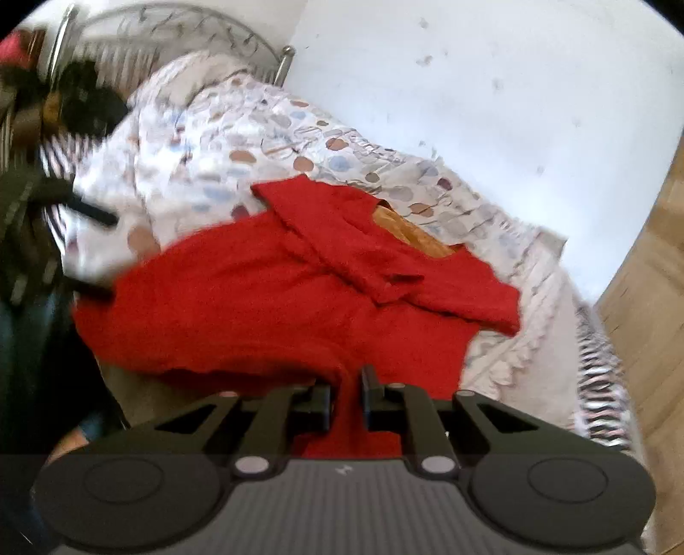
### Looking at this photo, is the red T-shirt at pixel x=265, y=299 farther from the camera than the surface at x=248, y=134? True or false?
false

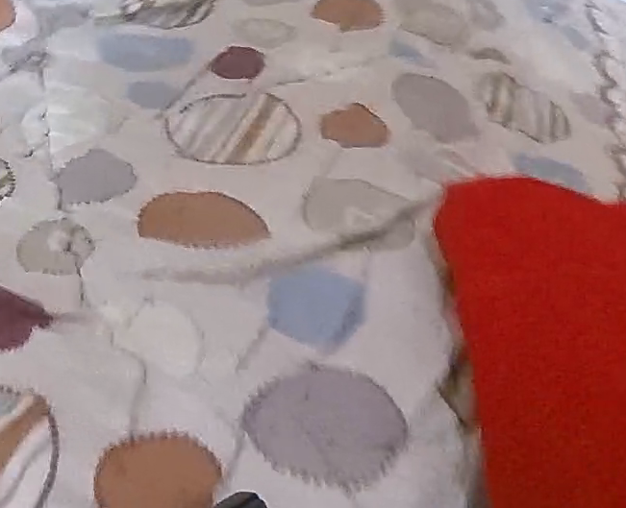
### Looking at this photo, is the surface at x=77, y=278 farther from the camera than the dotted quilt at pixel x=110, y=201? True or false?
false

